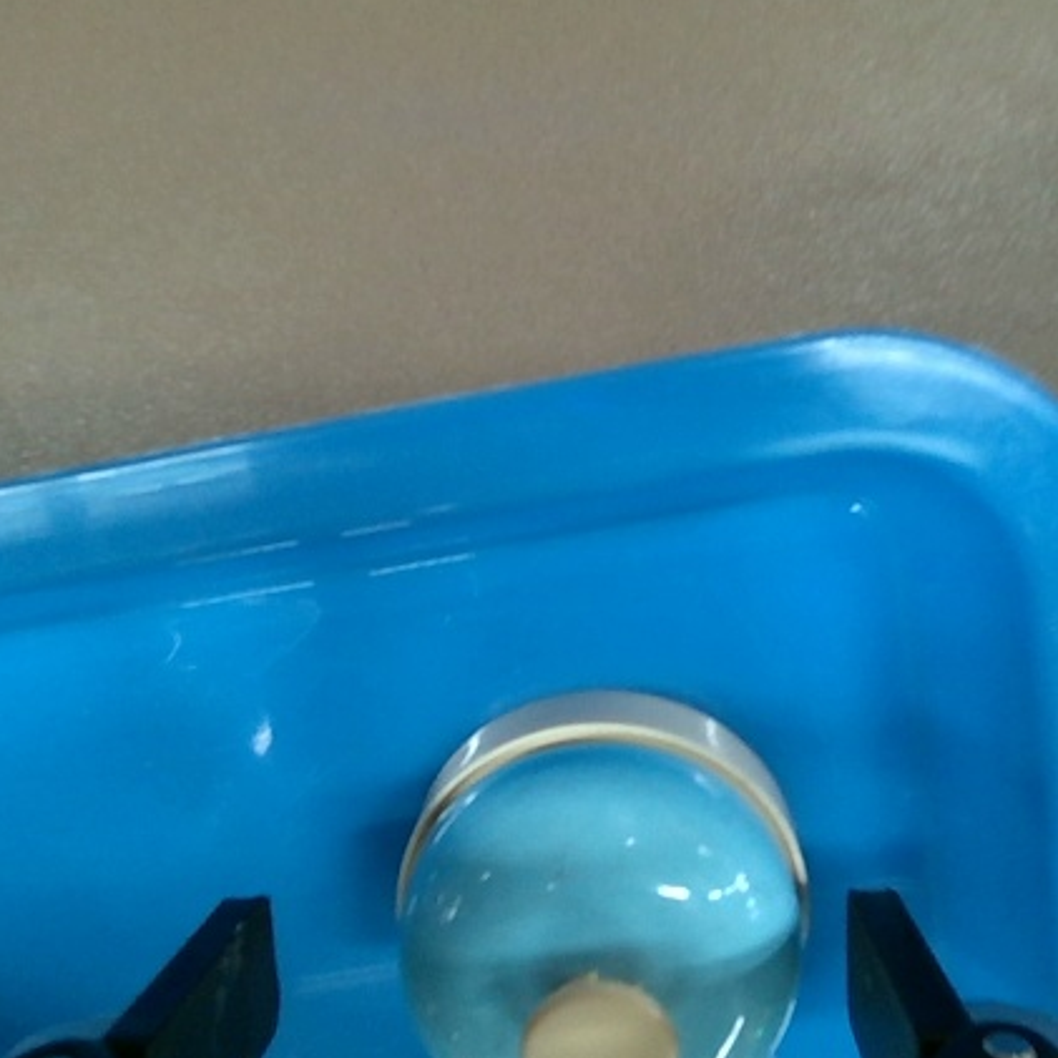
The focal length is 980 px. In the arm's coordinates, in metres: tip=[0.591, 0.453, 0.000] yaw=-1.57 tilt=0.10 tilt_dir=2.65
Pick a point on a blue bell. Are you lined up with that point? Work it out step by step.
Blue bell: pixel (606, 905)
Going straight down, the gripper lands at: (560, 910)
Offset right in the image ~ 0.010 m
Offset up in the image ~ 0.022 m
Image right, in the arm's axes = (cos(yaw), sin(yaw)) = (cos(-1.57), sin(-1.57)) = (0.001, -1.000)
Image up, in the arm's axes = (-sin(yaw), cos(yaw)) = (1.000, 0.001)
Move = offset right * image right + offset up * image up = 0.010 * (0.001, -1.000) + 0.022 * (1.000, 0.001) = (0.022, -0.010) m
New position = tip + move = (0.591, 0.453) + (0.022, -0.010) = (0.613, 0.443) m
Distance to move = sqrt(0.022**2 + (-0.010)**2) = 0.024 m
Lined up (within 0.02 m)? 0.024 >= 0.02, so no
